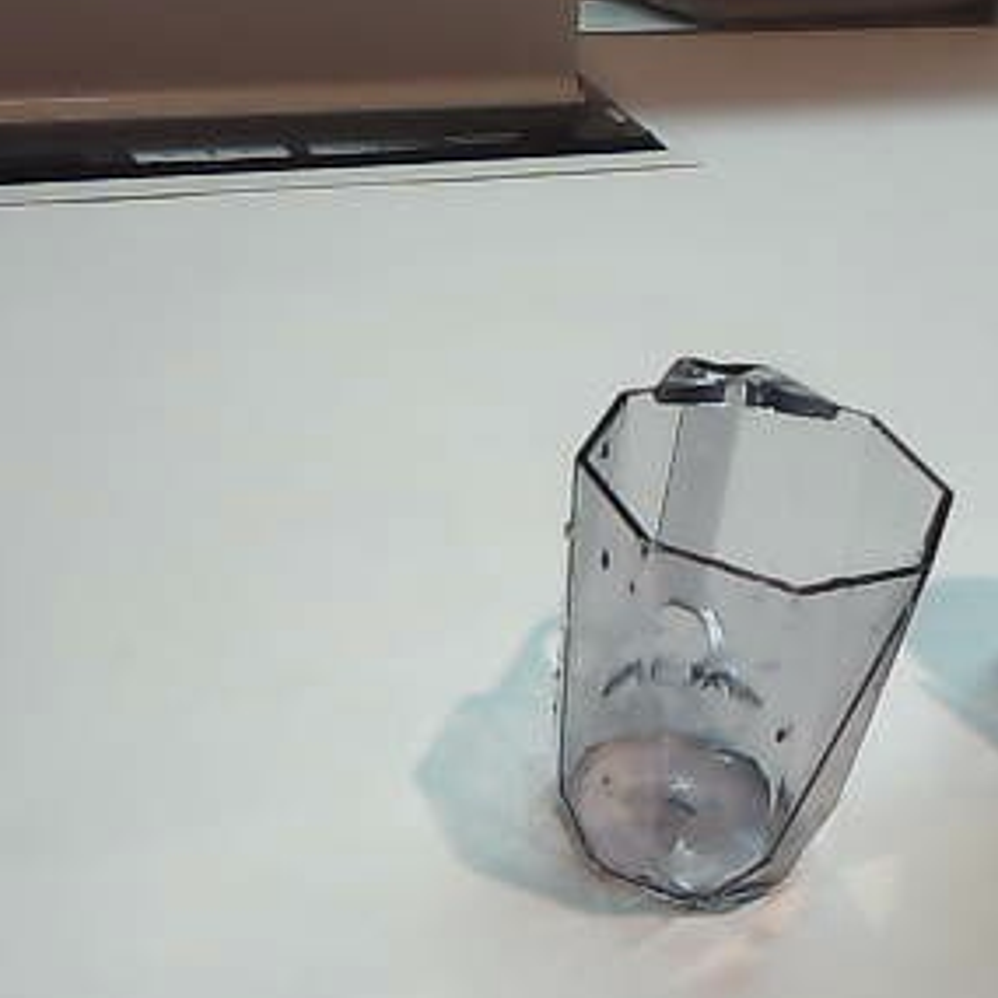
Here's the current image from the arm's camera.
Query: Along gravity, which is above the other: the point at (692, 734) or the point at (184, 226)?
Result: It's the point at (692, 734).
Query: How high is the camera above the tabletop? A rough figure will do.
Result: The camera is at 0.28 metres.
